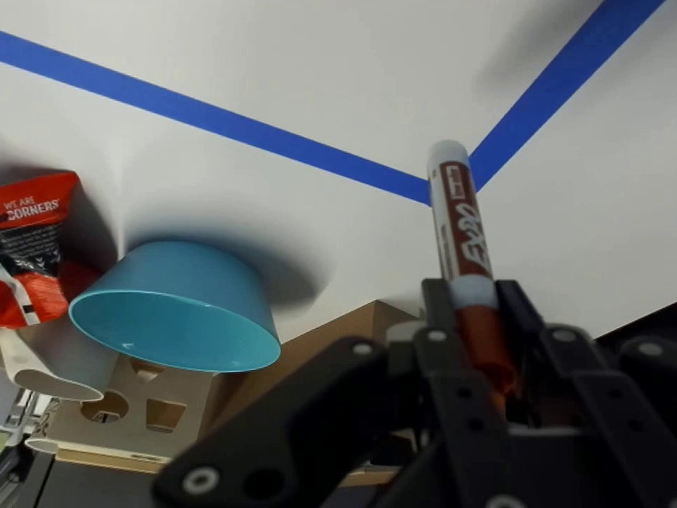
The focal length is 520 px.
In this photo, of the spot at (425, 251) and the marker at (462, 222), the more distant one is the spot at (425, 251).
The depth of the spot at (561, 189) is three hundred forty-three millimetres.
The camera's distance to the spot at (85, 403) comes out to five hundred seventy-two millimetres.
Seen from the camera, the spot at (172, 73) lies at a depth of two hundred ninety-eight millimetres.
